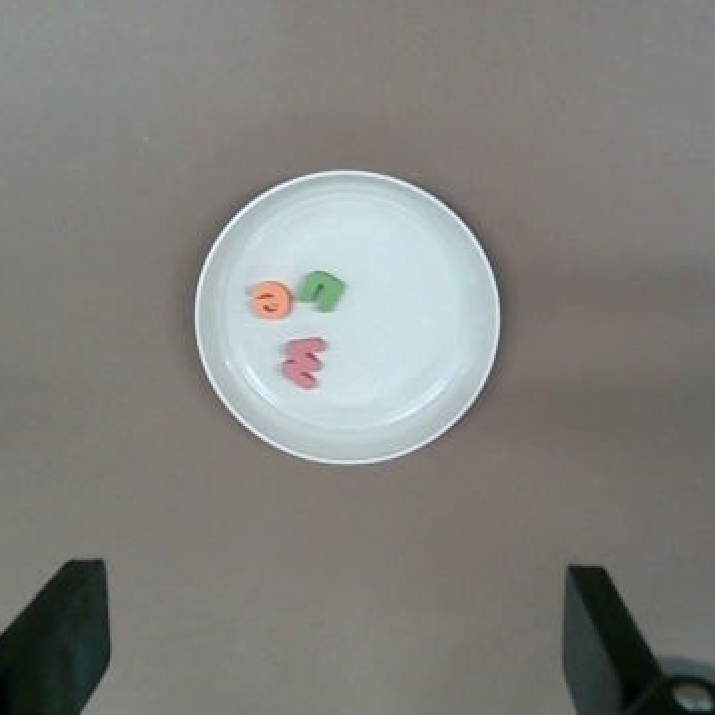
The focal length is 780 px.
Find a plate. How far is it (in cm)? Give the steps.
Position in the image: (404, 352)
Edges: (195, 317), (499, 317)
Size in the image = 499 - 195 = 304 px
Physical size ≈ 19.7 cm
Distance = focal length · physical size / size in the image = 780 · 19.7 / 304 = 50.5 cm
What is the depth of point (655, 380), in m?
0.542
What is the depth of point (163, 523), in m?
0.566
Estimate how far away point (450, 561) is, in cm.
57.4
